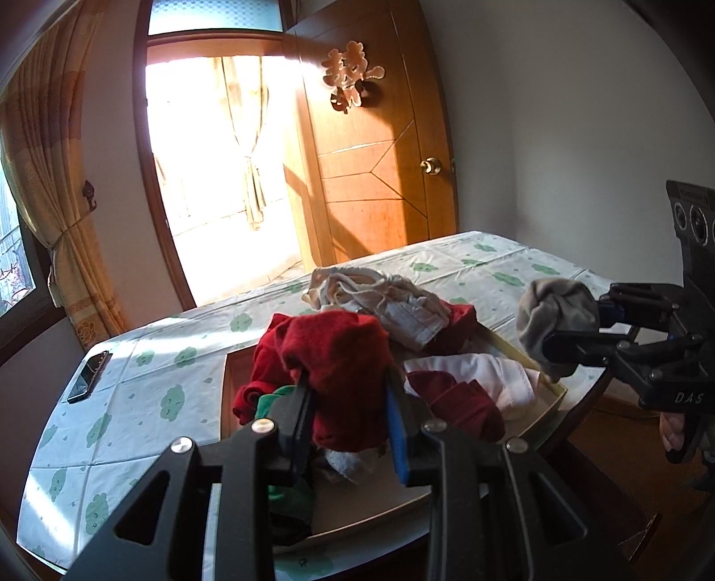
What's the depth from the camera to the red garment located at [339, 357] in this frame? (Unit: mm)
104 millimetres
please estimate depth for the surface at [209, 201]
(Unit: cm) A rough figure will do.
240 centimetres
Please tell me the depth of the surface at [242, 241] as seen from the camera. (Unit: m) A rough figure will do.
2.71 metres
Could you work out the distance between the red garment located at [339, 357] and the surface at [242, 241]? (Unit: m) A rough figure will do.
2.93 metres
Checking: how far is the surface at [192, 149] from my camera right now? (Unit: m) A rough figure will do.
2.08 metres
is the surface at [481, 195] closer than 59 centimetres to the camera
Nope
